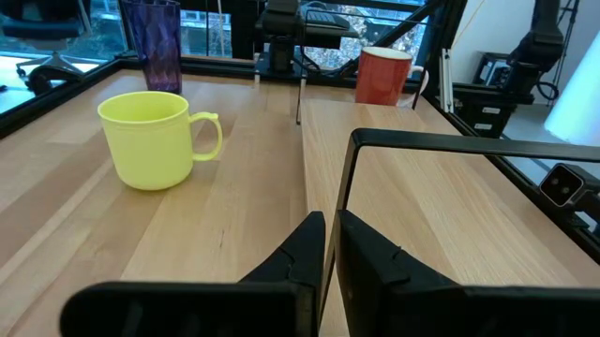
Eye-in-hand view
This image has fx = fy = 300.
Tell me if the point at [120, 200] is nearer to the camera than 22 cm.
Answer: Nope.
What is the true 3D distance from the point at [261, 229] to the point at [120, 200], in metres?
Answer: 0.158 m.
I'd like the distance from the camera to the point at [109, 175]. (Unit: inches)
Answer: 14.2 in.
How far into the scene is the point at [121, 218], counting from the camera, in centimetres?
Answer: 30.7 cm.
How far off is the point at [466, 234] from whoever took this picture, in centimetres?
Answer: 28.3 cm.
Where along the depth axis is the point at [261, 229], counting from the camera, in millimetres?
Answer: 315 mm.
